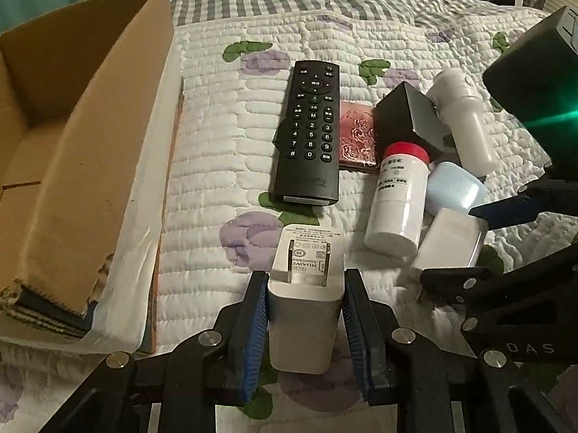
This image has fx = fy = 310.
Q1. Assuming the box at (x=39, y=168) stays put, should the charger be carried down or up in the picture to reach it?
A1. up

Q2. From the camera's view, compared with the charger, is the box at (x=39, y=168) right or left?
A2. left

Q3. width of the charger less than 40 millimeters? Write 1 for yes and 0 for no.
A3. 1

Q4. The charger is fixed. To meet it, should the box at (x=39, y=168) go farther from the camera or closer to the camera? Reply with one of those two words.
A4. closer

